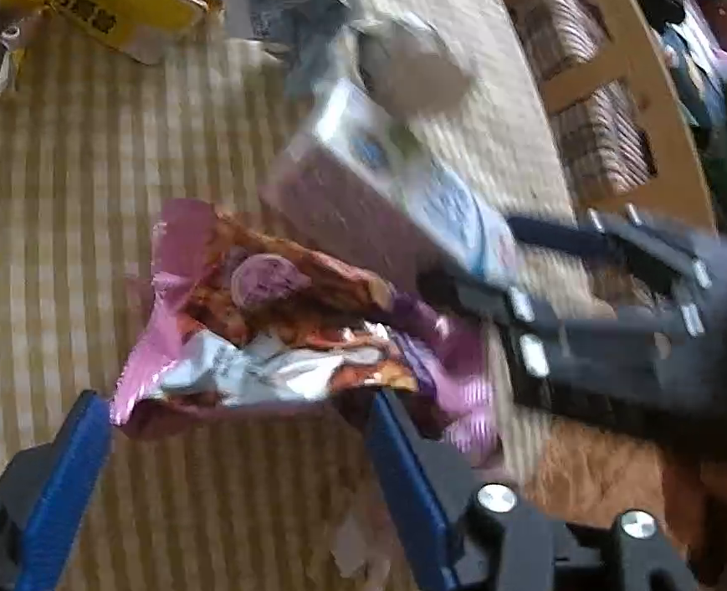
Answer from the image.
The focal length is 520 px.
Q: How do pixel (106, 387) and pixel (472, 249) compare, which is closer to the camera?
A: Pixel (106, 387).
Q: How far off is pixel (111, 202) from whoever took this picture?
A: 16.4cm.
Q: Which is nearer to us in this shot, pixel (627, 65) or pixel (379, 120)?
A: Pixel (379, 120).
